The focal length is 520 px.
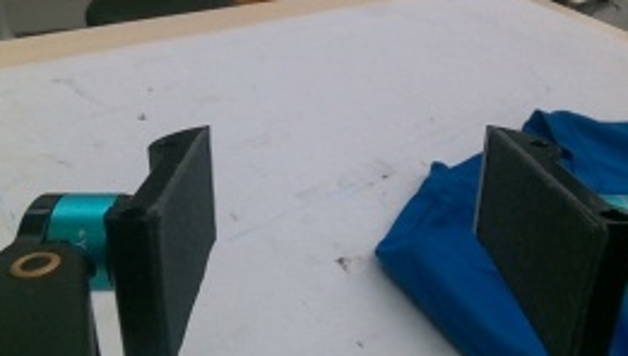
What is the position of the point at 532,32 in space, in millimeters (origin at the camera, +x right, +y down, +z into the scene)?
(228, -152, 543)

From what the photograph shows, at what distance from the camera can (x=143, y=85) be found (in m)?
0.34

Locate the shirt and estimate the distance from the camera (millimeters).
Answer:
(465, 270), 249 millimeters

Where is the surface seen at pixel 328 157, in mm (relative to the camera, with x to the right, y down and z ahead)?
(8, -12, 314)

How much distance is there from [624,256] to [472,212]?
214 millimetres

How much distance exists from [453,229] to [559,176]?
0.19m

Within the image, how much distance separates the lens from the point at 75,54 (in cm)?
36.4

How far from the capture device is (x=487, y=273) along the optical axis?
0.25 metres

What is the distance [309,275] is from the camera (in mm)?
239

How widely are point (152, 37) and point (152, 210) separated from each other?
36.1cm

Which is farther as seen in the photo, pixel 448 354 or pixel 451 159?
pixel 451 159

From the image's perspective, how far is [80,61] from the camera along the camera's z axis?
1.171 ft

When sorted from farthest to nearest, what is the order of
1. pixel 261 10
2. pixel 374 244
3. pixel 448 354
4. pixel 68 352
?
pixel 261 10 → pixel 374 244 → pixel 448 354 → pixel 68 352

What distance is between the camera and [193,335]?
0.676 feet

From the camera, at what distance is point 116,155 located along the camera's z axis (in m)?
0.28

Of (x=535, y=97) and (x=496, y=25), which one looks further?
(x=496, y=25)

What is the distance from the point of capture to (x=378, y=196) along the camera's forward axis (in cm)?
29.3

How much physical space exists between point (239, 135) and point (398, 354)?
0.529 feet
